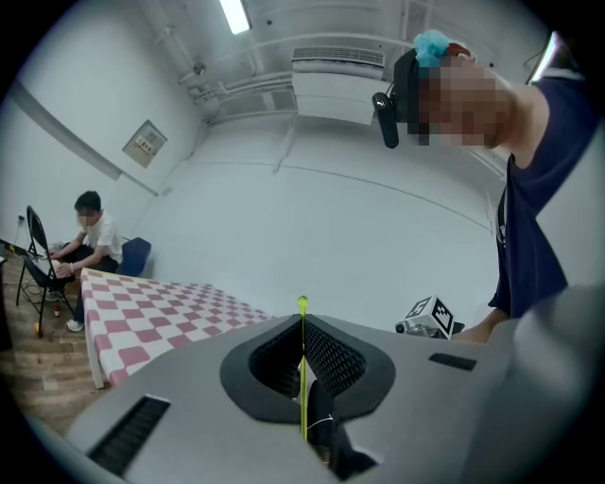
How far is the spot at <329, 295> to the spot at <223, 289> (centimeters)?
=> 91cm
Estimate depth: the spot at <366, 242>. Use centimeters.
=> 110cm
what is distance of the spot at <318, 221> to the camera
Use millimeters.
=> 1199mm
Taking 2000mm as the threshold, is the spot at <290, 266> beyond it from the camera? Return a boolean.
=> false
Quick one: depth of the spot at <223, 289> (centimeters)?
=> 115cm
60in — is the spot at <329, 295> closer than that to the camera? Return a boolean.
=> true
